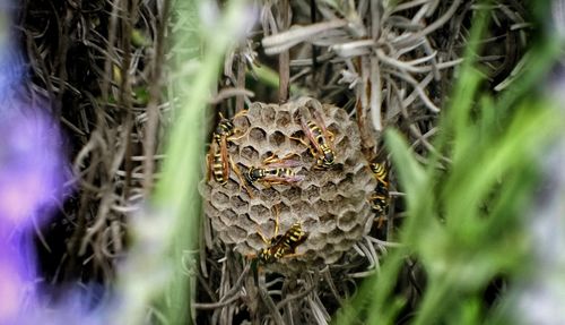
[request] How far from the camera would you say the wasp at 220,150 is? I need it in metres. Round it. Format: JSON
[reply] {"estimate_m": 0.33}
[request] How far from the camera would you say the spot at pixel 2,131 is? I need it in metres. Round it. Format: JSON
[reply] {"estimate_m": 0.32}
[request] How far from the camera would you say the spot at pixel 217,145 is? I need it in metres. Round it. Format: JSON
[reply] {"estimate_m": 0.33}
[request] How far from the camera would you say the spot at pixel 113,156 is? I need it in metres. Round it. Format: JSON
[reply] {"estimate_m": 0.32}
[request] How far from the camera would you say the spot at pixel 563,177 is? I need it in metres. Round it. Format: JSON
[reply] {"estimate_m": 0.25}
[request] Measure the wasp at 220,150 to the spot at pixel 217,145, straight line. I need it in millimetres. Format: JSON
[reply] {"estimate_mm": 2}
